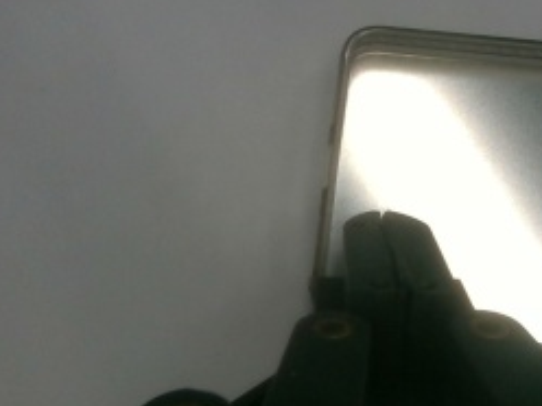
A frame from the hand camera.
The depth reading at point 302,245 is 0.120 m.
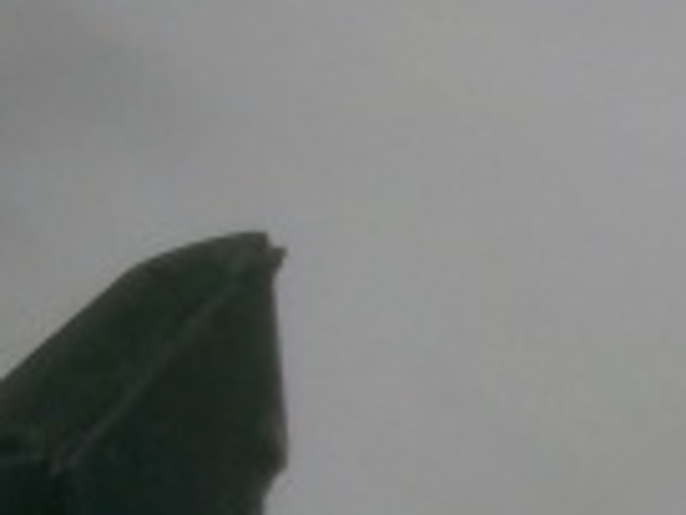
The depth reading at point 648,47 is 0.382 m.
